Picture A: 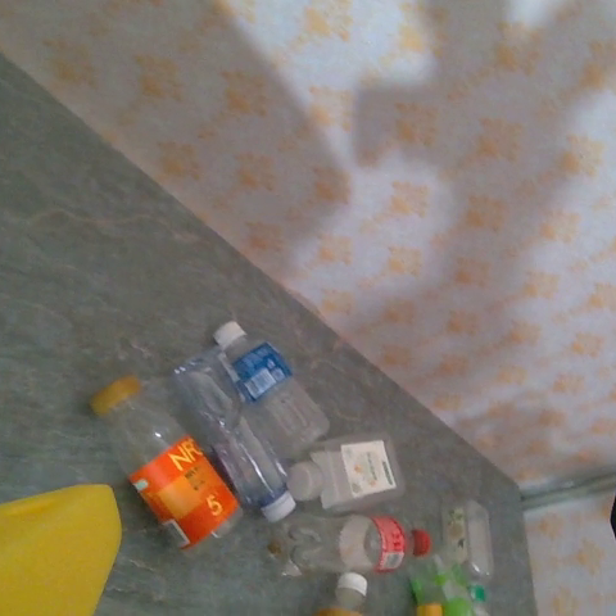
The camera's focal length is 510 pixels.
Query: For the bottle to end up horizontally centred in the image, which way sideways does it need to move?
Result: right
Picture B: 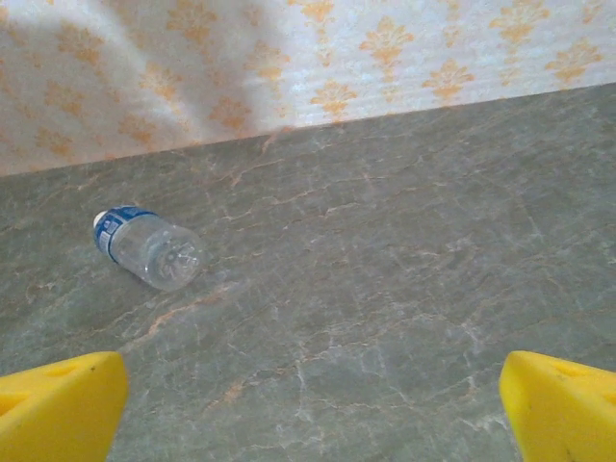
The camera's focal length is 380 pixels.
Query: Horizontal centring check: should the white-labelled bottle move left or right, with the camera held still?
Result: right
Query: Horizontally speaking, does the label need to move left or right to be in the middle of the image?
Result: right
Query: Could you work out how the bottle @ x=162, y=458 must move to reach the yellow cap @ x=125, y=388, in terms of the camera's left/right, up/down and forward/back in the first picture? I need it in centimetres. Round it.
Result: left 4 cm, up 6 cm, forward 1 cm
